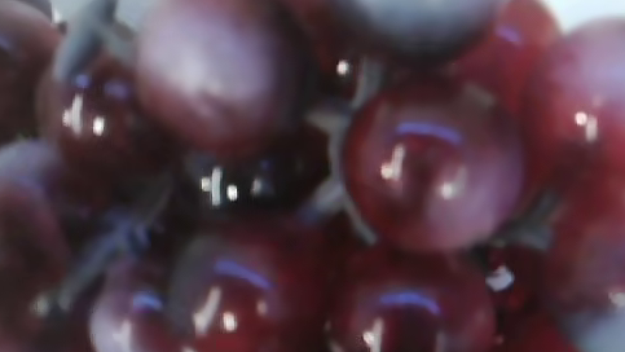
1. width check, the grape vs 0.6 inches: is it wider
yes
